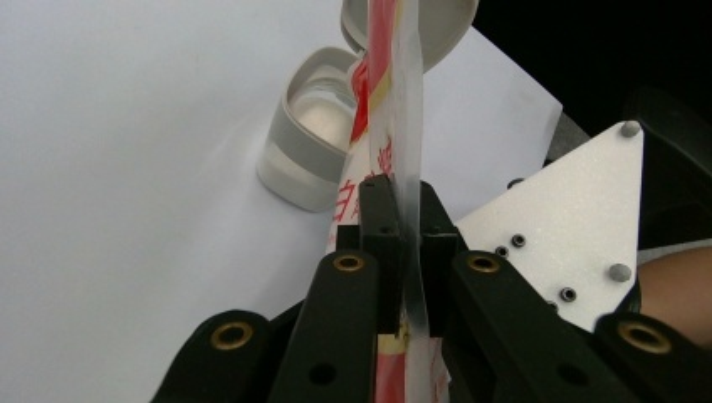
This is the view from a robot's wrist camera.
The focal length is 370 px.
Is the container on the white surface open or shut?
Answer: It is open, so you can see inside it.
Need to know if the container seen at (x=306, y=146) is further from the camera than pixel (x=272, y=51). Answer yes or no.
Answer: no
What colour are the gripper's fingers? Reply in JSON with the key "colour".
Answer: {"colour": "black"}
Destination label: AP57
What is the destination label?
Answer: The destination label is AP57.
please estimate depth for pixel (x=578, y=138)
Use inches.
Answer: around 57.9 inches
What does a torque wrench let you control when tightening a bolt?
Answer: The amount of turning force applied
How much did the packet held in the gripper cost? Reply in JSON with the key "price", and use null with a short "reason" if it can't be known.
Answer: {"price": null, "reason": "The photo doesn't show what the packet cost."}
Okay, pixel (x=442, y=249) versus pixel (x=224, y=165): which one's closer to the camera?
Answer: pixel (x=442, y=249)
